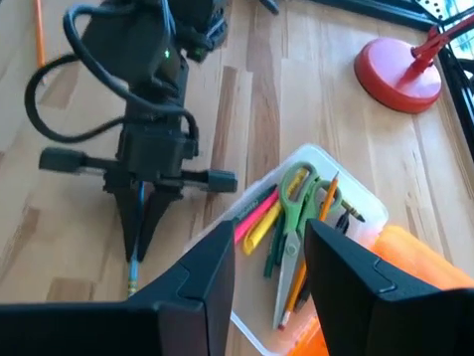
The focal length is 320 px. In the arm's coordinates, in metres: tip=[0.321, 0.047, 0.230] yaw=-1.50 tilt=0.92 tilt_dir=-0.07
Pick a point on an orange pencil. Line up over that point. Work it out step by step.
Orange pencil: pixel (332, 192)
Where the gripper would land: (203, 323)
Offset right in the picture ~ 0.139 m
Offset up in the picture ~ 0.140 m
Picture right, in the arm's axes = (cos(yaw), sin(yaw)) = (cos(-1.50), sin(-1.50)) = (0.071, -0.997)
Picture up, in the arm's axes = (-sin(yaw), cos(yaw)) = (0.997, 0.071)
Move = offset right * picture right + offset up * picture up = 0.139 * (0.071, -0.997) + 0.140 * (0.997, 0.071) = (0.149, -0.129) m
New position = tip + move = (0.321, 0.047) + (0.149, -0.129) = (0.470, -0.082) m
Distance to move = sqrt(0.149**2 + (-0.129)**2) = 0.197 m
Already lined up (within 0.02 m)? 0.197 >= 0.02, so no
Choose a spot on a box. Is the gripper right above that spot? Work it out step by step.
Box: pixel (254, 287)
Where the gripper would land: (203, 323)
Offset right in the picture ~ 0.049 m
Offset up in the picture ~ 0.034 m
Picture right, in the arm's axes = (cos(yaw), sin(yaw)) = (cos(-1.50), sin(-1.50)) = (0.071, -0.997)
Picture up, in the arm's axes = (-sin(yaw), cos(yaw)) = (0.997, 0.071)
Move = offset right * picture right + offset up * picture up = 0.049 * (0.071, -0.997) + 0.034 * (0.997, 0.071) = (0.037, -0.046) m
New position = tip + move = (0.321, 0.047) + (0.037, -0.046) = (0.358, 0.001) m
Distance to move = sqrt(0.037**2 + (-0.046)**2) = 0.059 m
Lined up (within 0.02 m)? 0.059 >= 0.02, so no
